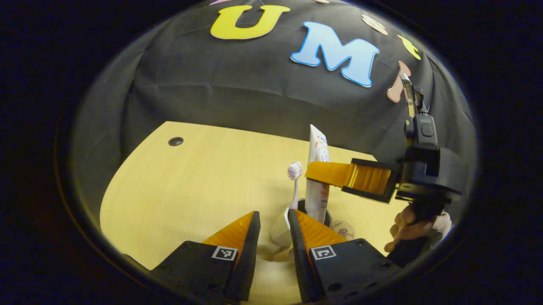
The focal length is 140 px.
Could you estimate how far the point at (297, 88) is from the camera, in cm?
The depth is 48.1 cm.
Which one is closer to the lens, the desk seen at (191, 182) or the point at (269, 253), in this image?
Looks like the point at (269, 253).
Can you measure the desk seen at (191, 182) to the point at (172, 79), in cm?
About 56.1 cm.
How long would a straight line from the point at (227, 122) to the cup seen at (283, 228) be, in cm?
About 53.6 cm apart.
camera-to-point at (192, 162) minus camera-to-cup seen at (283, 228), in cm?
by 16.2 cm
